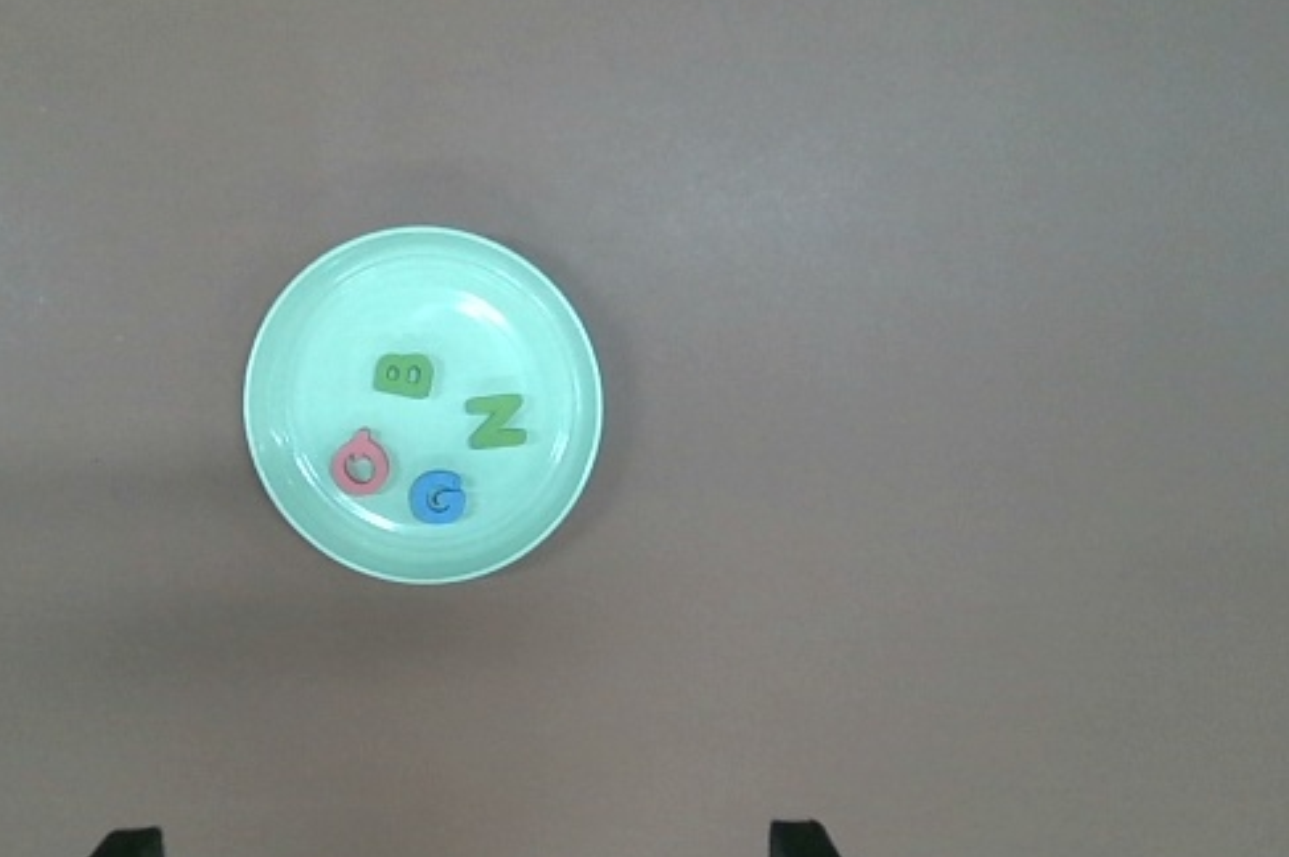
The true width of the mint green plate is twenty centimetres.
